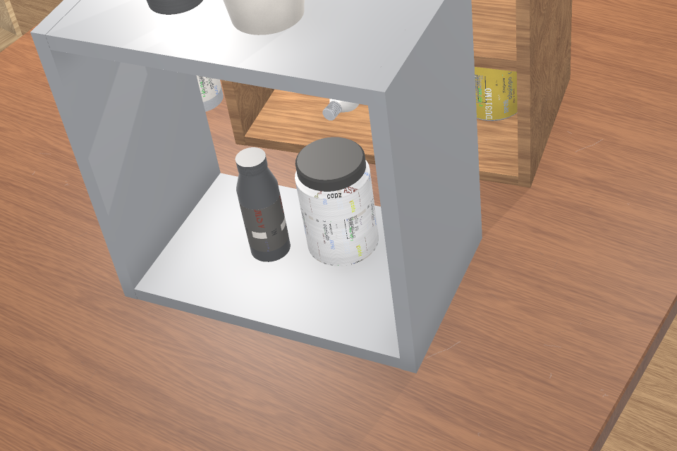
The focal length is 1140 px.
- Please report the distance between the lens and the bottle near <261, 206>. I need it in m.
= 1.133
- Work out how far the spot at pixel <542, 5> is from the camera's viewpoint. I need it in m.
= 1.145
- Camera-to-jar near <336, 201> range (m)?
= 1.099
- what is distance of the spot at pixel <547, 34> to the camera
I need it in m.
= 1.195
- What is the depth value of the spot at pixel <185, 194> (m)?
= 1.238
